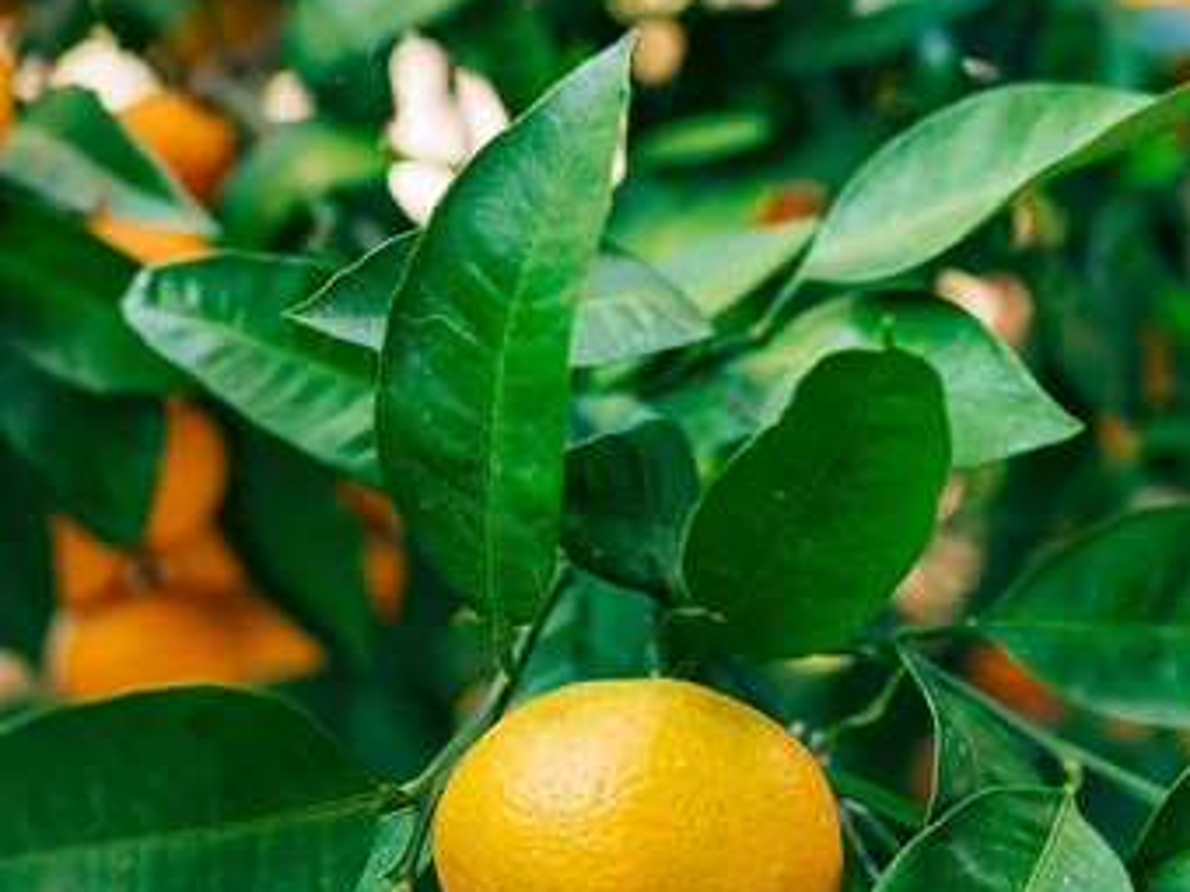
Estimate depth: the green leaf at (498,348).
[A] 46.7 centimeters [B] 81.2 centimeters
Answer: A
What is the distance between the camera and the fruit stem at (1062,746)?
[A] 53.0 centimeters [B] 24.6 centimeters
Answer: A
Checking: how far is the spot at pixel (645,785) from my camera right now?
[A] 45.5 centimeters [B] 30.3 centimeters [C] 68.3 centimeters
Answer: A
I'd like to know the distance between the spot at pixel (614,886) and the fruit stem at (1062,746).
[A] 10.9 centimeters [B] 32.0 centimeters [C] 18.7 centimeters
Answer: A
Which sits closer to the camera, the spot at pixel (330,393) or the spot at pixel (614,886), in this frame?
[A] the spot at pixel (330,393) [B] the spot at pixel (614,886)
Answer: B
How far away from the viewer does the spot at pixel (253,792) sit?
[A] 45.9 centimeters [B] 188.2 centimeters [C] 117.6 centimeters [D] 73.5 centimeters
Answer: A
